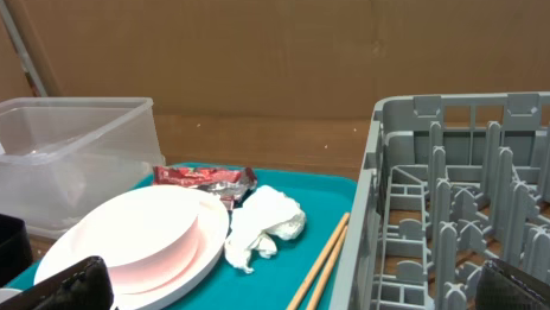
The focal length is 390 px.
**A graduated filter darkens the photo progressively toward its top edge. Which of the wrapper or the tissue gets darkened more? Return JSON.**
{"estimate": "the wrapper"}

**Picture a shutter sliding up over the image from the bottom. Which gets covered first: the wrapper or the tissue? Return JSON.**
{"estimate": "the tissue"}

